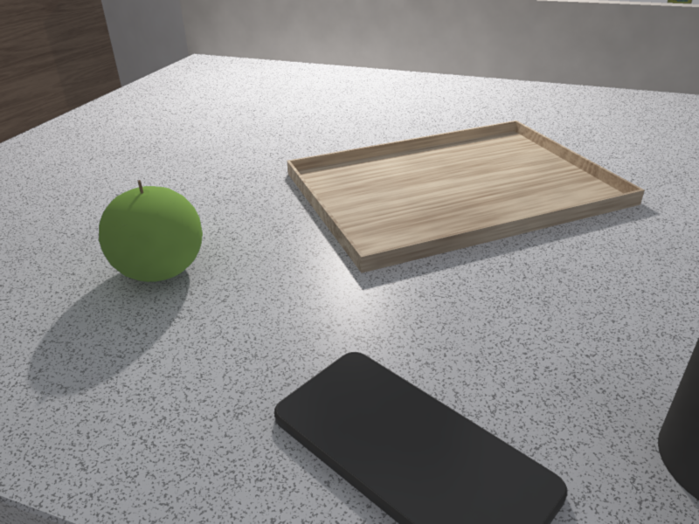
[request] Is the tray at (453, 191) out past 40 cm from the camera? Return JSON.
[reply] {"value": true}
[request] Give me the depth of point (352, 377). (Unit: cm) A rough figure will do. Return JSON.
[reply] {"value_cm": 37}
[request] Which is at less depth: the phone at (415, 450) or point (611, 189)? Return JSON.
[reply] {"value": "phone at (415, 450)"}
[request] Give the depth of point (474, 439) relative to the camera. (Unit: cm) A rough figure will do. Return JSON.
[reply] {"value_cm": 33}
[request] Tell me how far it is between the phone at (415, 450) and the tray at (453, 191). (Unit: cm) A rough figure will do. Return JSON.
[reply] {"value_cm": 33}
